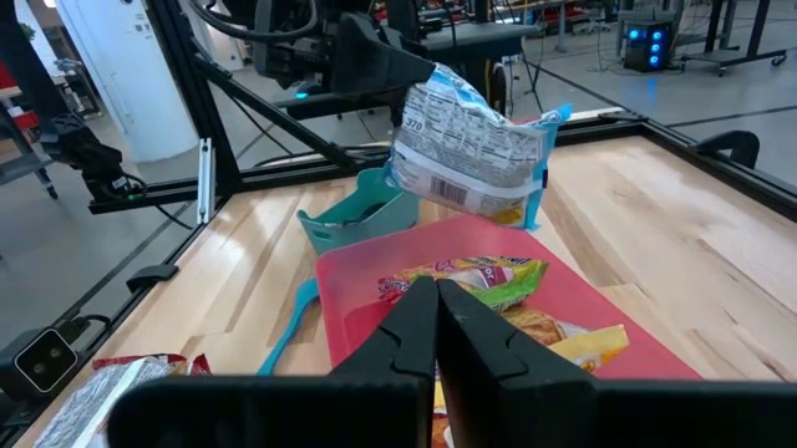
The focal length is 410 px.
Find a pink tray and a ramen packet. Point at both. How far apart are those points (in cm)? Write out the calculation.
Pink tray: at (372, 269), depth ≈ 39.4 cm
Ramen packet: at (480, 147), depth ≈ 29.6 cm
Difference across the image ≈ 13.0 cm
Depth difference = 39.4 - 29.6 = 9.8 cm
Distance = sqrt(difference across the image^2 + depth difference^2) = sqrt(13.0^2 + 9.8^2) = 16.3 cm
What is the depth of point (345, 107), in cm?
116.9
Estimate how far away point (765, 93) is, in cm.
314.3
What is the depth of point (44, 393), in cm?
35.2
